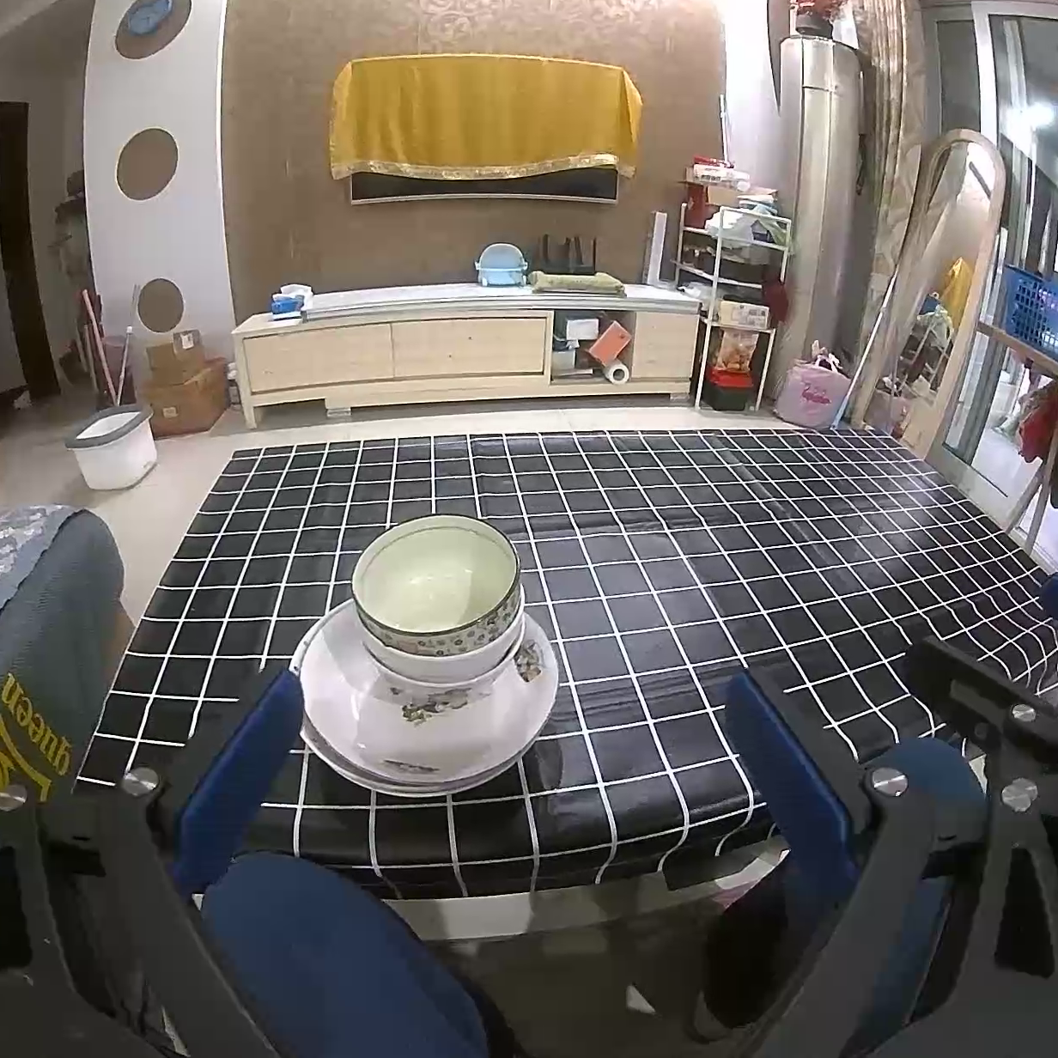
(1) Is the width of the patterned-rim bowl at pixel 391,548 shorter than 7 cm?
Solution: No.
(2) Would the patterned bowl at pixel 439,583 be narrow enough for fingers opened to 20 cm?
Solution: Yes.
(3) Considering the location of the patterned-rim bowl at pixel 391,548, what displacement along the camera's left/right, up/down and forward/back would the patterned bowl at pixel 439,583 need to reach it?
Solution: 3 cm to the left; 2 cm up; 1 cm forward.
